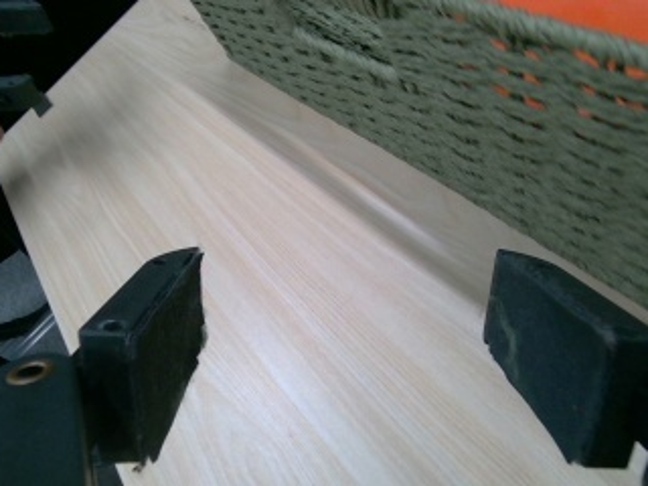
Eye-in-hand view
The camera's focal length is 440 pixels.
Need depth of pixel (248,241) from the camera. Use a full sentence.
The distance from the camera to pixel (248,241) is 289 mm.

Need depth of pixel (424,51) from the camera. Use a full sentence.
The distance from the camera to pixel (424,51) is 167 mm.

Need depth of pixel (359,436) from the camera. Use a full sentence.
The distance from the camera to pixel (359,436) is 210 mm.

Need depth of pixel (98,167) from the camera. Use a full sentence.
The distance from the camera to pixel (98,167) is 398 mm.

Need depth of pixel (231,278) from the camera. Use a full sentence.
The distance from the camera to pixel (231,278) is 281 mm.

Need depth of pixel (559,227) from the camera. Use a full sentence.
The distance from the camera to pixel (559,227) is 191 mm.

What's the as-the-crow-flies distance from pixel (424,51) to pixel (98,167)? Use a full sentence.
The distance separating pixel (424,51) and pixel (98,167) is roughly 339 mm.

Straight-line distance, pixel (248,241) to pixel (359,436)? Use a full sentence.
The actual distance between pixel (248,241) and pixel (359,436) is close to 139 mm.

